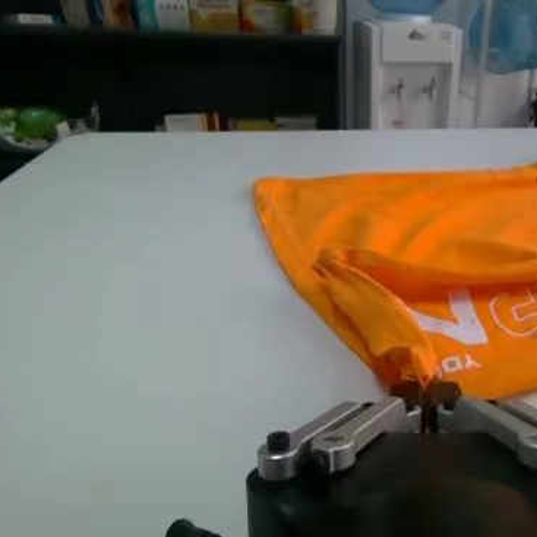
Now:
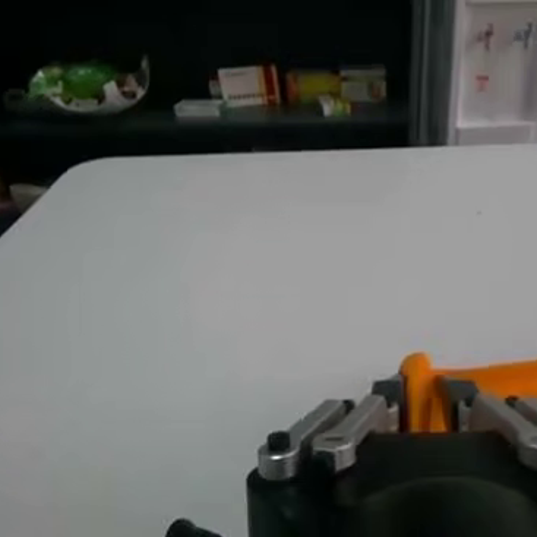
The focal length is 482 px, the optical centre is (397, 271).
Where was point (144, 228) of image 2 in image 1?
[127, 163]
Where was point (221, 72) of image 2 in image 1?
[167, 118]
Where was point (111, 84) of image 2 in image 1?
[64, 124]
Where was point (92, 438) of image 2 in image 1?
[110, 234]
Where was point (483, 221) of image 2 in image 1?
[358, 161]
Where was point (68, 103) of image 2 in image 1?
[19, 141]
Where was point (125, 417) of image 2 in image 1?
[128, 227]
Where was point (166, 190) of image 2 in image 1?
[140, 147]
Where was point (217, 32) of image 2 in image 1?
[164, 84]
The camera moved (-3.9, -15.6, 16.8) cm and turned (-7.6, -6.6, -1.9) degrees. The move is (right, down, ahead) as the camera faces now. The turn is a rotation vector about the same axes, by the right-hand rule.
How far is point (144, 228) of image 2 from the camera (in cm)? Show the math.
Match in image 1: (127, 163)
Lens distortion: small
Without the rotation = (127, 163) rotated by (7.6, 6.6, 1.9) degrees = (192, 93)
Disparity in y = 93 - 228 = -135 px
Pixels from centre = 93 - 271 = -178 px
Depth = (focal length * move down - pixels from centre * move ahead) / disparity = (482 * (-15.6) - (-178) * 16.8) / (-135) = (-7519.2 - (-2990.4)) / (-135) = -4528.8 / (-135) = 33.5 cm
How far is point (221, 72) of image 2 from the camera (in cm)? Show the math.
Match in image 1: (167, 118)
Lens distortion: small
Without the rotation = (167, 118) rotated by (7.6, 6.6, 1.9) degrees = (228, 46)
Disparity in y = 46 - 72 = -26 px
Pixels from centre = 46 - 271 = -225 px
Depth = (focal length * move down - pixels from centre * move ahead) / disparity = (482 * (-15.6) - (-225) * 16.8) / (-26) = (-7519.2 - (-3780)) / (-26) = -3739.2 / (-26) = 143.8 cm
